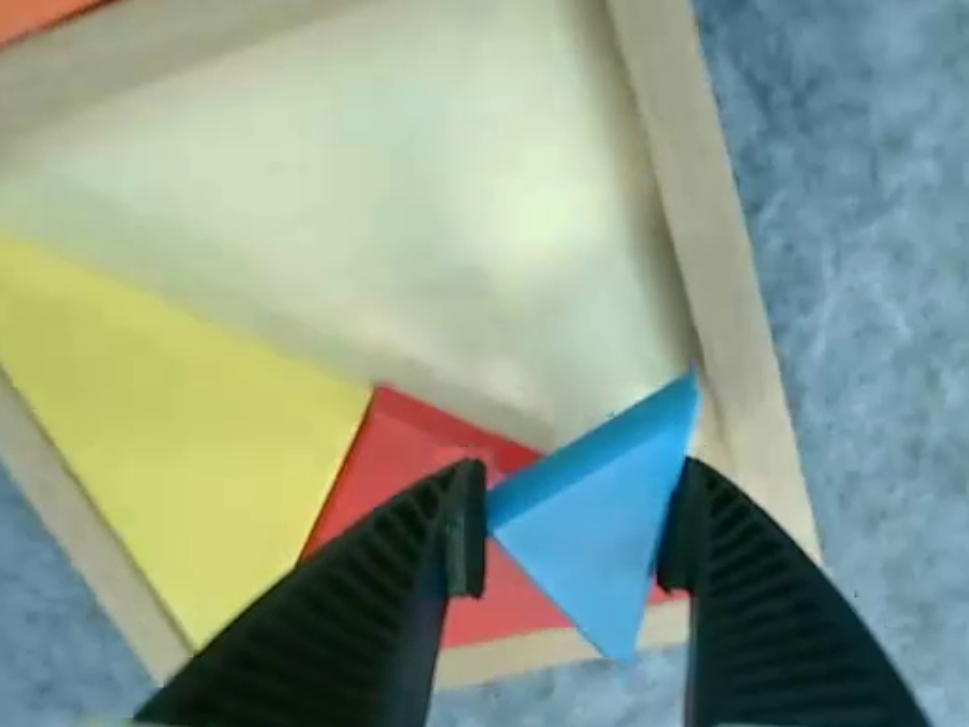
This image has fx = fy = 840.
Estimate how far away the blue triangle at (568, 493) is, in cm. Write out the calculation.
True span ≈ 2.1 cm
Opposite edges: (512, 478), (664, 519)
Span in the image = √((664 − 512)² + (519 − 478)²) = 157 px
Distance from the camera = focal length × true span ÷ span in the image = 840 × 2.1 ÷ 157 = 11.2 cm
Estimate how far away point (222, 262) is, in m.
0.125
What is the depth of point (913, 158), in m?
0.117
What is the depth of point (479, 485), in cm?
11.4
